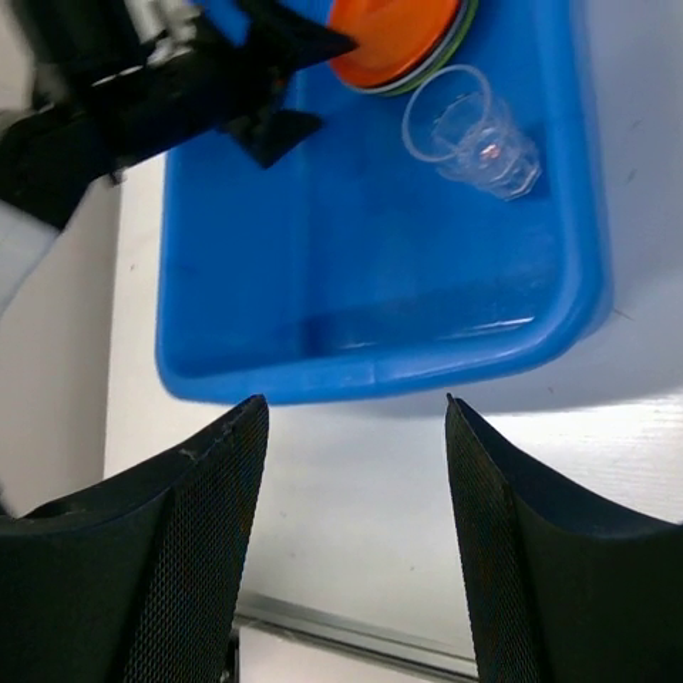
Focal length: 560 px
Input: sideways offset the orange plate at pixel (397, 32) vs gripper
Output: 21 mm right
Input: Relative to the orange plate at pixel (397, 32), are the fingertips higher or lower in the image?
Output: Lower
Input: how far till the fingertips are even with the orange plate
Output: Approximately 436 mm
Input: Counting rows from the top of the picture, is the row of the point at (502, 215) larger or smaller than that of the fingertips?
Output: Smaller
